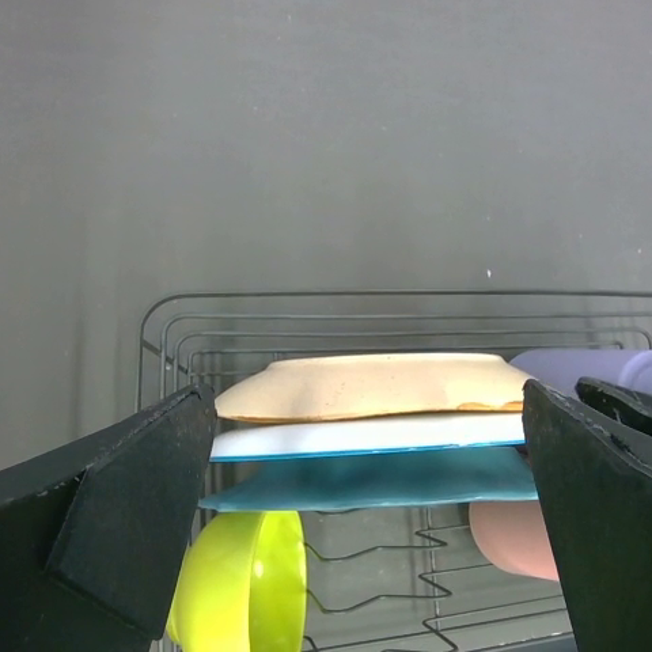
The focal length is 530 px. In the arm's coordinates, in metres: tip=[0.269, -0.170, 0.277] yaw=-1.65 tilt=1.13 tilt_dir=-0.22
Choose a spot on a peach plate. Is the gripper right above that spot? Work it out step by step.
Peach plate: pixel (370, 385)
Going straight down, the gripper lands at: (314, 415)
Error right in the image ≈ 0.023 m
Error up in the image ≈ 0.013 m
Image right, in the arm's axes = (cos(yaw), sin(yaw)) = (cos(-1.65), sin(-1.65)) = (-0.079, -0.997)
Image up, in the arm's axes = (-sin(yaw), cos(yaw)) = (0.997, -0.079)
Move = error right * image right + error up * image up = 0.023 * (-0.079, -0.997) + 0.013 * (0.997, -0.079) = (0.011, -0.024) m
New position = tip + move = (0.269, -0.170) + (0.011, -0.024) = (0.280, -0.194) m
Length of the move = sqrt(0.011^2 + (-0.024)^2) = 0.026 m
Lined up (within 0.02 m)? 0.026 >= 0.02, so no
